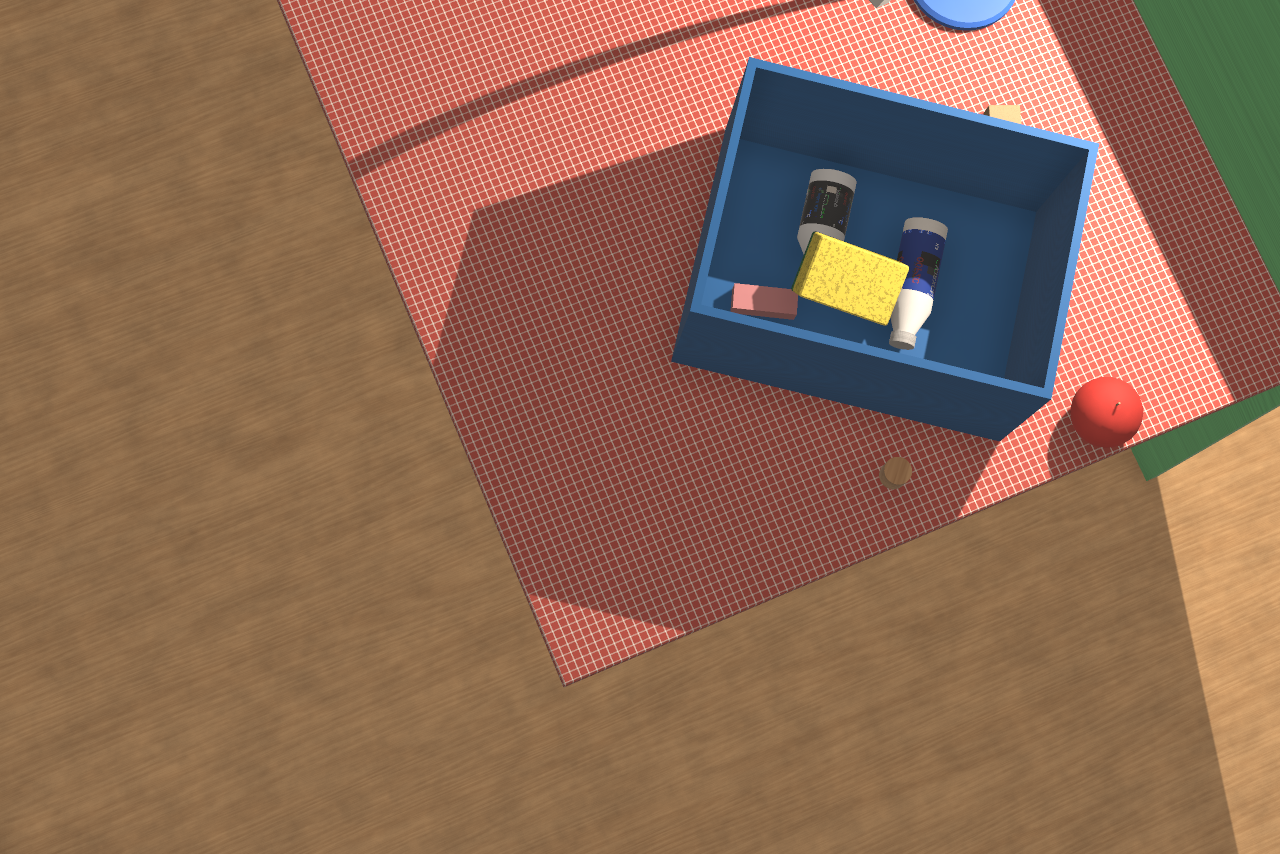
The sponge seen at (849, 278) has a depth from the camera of 7.6 feet.
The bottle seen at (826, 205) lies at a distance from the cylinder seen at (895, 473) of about 1.1 feet.
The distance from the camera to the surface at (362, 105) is 7.9 feet.
